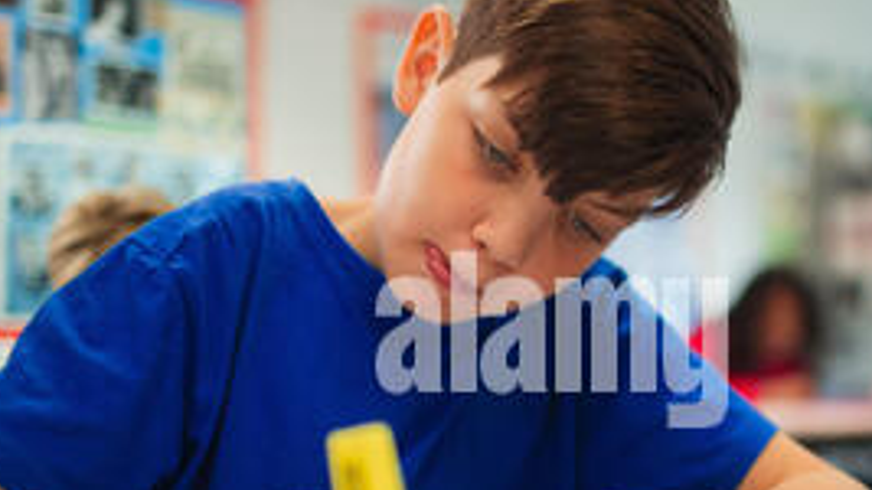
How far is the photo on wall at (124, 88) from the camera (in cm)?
162.4
